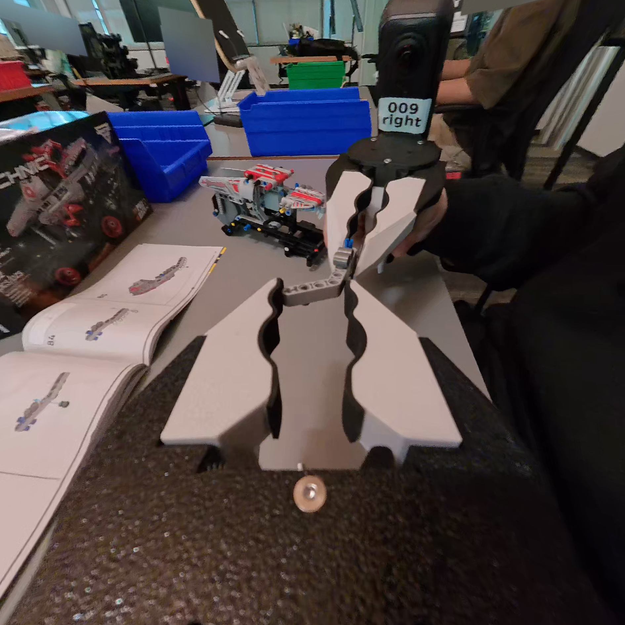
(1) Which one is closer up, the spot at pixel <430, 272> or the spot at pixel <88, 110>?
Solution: The spot at pixel <430, 272> and the spot at pixel <88, 110> differ in depth, and the closer of them is the spot at pixel <430, 272>.
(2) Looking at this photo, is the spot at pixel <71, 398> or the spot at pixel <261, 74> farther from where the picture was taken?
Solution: Depth comparison of the spot at pixel <71, 398> and the spot at pixel <261, 74>: the farther is the spot at pixel <261, 74>.
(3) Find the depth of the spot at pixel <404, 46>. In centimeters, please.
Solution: The depth of the spot at pixel <404, 46> is 17.4 cm.
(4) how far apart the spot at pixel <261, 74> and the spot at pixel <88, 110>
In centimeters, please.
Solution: The spot at pixel <88, 110> lies at a distance from the spot at pixel <261, 74> of about 234.5 cm.
